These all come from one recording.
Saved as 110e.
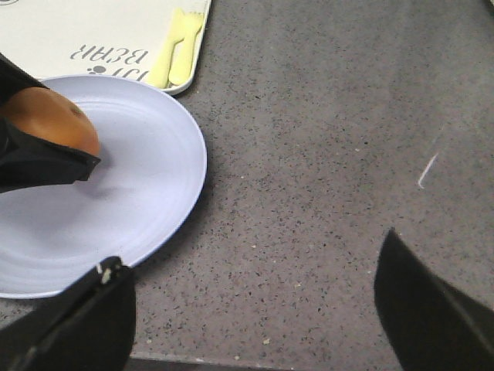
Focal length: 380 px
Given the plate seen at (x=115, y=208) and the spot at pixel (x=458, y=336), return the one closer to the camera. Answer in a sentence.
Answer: That would be the spot at pixel (x=458, y=336).
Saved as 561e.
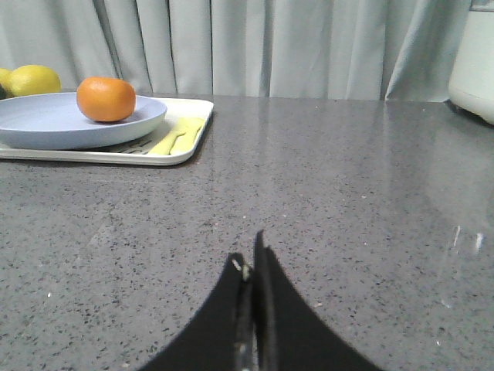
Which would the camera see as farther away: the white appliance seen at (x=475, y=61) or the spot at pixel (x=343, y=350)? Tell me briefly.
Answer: The white appliance seen at (x=475, y=61), by depth.
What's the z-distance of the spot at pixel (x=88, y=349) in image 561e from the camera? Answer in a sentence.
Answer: I'd say 19.7 centimetres.
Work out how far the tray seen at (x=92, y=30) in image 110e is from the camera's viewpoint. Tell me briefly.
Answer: Close to 47.0 centimetres.
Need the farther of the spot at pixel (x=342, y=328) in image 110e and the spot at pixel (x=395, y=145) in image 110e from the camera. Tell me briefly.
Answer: Probably the spot at pixel (x=395, y=145) in image 110e.
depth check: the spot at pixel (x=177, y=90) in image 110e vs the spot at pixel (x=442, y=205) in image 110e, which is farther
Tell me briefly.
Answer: Farther: the spot at pixel (x=177, y=90) in image 110e
